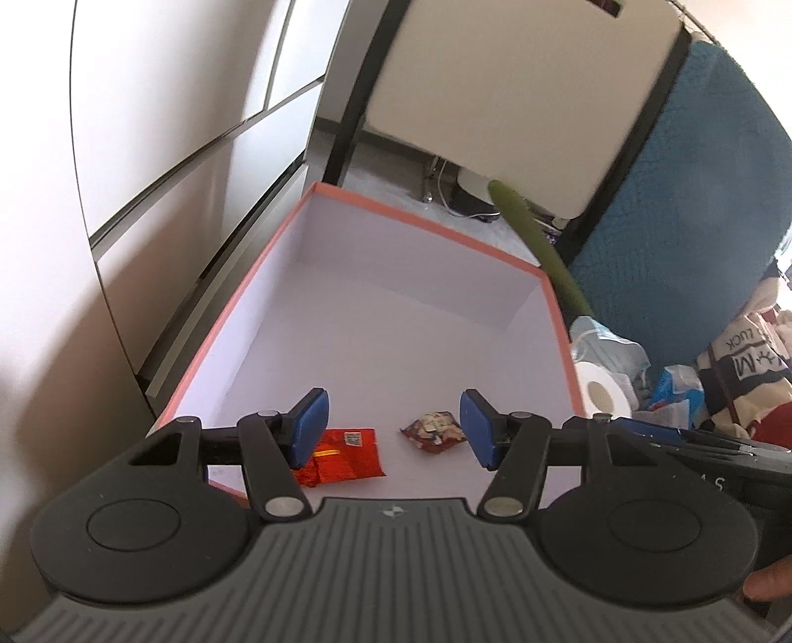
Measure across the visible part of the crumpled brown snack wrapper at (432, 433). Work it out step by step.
Real size ≈ 4.1 cm
Edge pixels: (423, 414), (442, 452)
Size in pixels = √((442 - 423)² + (452 - 414)²) = 42 px
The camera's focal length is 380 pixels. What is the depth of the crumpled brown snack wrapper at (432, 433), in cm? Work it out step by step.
Distance = focal length · real size / size in pixels = 380 · 4.1 / 42 = 37.1 cm
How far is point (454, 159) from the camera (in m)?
0.425
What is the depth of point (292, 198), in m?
0.858
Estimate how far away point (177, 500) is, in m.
0.056
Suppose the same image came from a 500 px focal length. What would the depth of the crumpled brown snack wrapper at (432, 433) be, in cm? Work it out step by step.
Distance = focal length · real size / size in pixels = 500 · 4.1 / 42 = 48.8 cm
